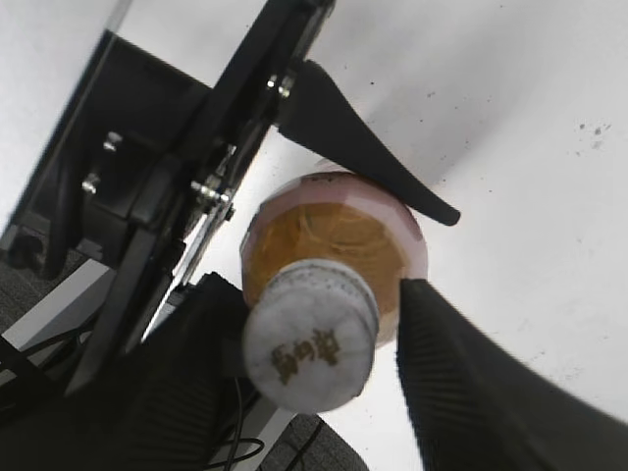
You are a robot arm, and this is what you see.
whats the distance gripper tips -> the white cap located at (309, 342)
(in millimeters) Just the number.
23
